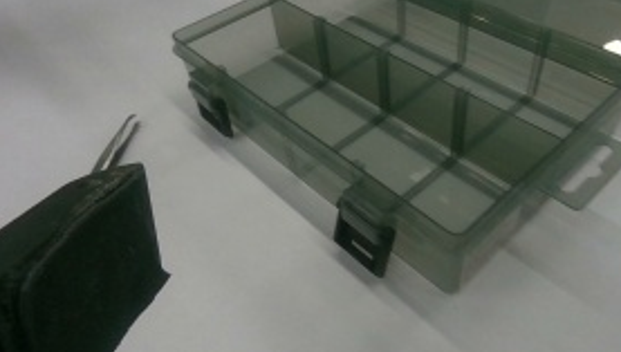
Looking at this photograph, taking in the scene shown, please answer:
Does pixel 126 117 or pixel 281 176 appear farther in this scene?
pixel 126 117

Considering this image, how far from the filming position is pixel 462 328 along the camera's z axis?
173 mm

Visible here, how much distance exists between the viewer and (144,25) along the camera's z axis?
1.227ft

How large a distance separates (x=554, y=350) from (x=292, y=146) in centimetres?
13.1

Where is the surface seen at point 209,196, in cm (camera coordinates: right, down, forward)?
(-4.7, 1.0, 24.0)

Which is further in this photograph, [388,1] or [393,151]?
[388,1]

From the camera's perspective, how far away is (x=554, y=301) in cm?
17.4

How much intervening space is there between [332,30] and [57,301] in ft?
0.720

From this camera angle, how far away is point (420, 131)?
24.6cm

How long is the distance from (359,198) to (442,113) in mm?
71

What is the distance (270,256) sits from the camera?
20.9 cm

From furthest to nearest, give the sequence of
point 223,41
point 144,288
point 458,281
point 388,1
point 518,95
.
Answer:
point 388,1 → point 223,41 → point 518,95 → point 458,281 → point 144,288

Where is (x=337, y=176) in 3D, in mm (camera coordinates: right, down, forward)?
(11, 0, 192)

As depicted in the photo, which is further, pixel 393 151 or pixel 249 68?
pixel 249 68

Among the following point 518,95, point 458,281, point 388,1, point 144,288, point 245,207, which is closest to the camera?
point 144,288

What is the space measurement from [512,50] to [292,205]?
0.466ft

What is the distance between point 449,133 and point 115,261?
0.597 ft

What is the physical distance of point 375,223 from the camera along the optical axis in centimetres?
17.7

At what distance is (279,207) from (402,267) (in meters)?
0.065

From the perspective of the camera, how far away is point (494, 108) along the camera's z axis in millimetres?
195

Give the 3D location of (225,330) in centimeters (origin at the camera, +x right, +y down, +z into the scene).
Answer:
(-3.2, 5.9, 18.8)

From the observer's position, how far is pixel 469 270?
189mm

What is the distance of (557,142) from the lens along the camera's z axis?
17.8 centimetres
